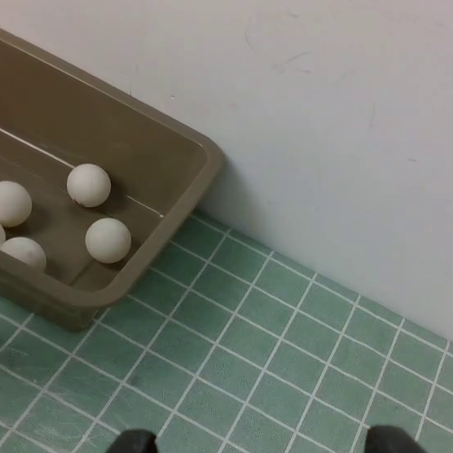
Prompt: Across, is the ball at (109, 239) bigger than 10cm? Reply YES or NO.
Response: NO

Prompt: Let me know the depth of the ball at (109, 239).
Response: 630mm.

